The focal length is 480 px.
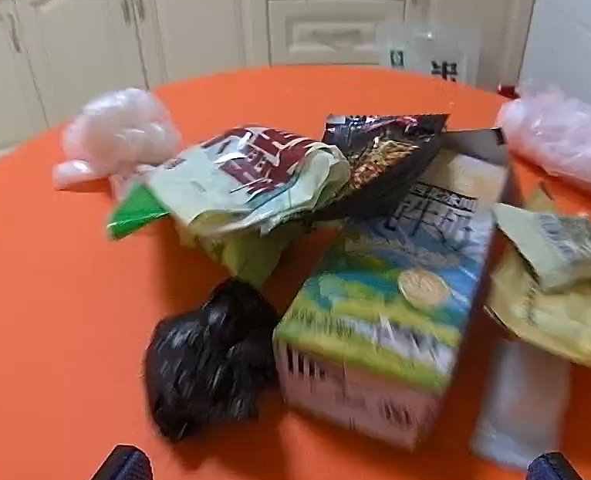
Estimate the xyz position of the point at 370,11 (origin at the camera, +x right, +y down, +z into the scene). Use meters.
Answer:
(0.202, -0.674, 1.317)

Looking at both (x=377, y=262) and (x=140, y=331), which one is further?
(x=140, y=331)

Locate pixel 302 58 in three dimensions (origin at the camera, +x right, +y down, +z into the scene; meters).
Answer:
(0.014, -0.550, 1.418)

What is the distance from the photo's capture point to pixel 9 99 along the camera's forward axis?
1413 millimetres

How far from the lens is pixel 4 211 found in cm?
26.7

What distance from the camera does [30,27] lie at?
4.167 feet

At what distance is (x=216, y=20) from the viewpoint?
4.370 feet

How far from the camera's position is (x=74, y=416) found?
0.518ft

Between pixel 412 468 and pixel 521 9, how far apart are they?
5.004 feet

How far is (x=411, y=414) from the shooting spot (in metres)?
0.128

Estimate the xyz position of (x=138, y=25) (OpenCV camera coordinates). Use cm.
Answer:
(-46.9, -64.9, 132.1)

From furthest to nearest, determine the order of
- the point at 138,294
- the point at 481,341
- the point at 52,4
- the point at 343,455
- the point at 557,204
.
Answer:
the point at 52,4
the point at 557,204
the point at 138,294
the point at 481,341
the point at 343,455

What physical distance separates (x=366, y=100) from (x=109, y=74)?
1316 mm

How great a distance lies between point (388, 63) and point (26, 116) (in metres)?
1.173

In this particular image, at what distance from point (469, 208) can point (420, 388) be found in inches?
3.17

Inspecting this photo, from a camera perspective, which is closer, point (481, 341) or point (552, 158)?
point (481, 341)

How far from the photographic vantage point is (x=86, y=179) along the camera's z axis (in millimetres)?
274

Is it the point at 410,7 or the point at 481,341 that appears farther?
the point at 410,7

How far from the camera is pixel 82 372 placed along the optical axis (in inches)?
6.80

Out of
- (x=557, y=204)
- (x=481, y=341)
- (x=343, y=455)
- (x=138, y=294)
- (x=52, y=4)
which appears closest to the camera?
(x=343, y=455)

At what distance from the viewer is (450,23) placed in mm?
1322

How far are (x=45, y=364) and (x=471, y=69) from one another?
1.429 meters

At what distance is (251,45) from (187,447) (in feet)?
4.608
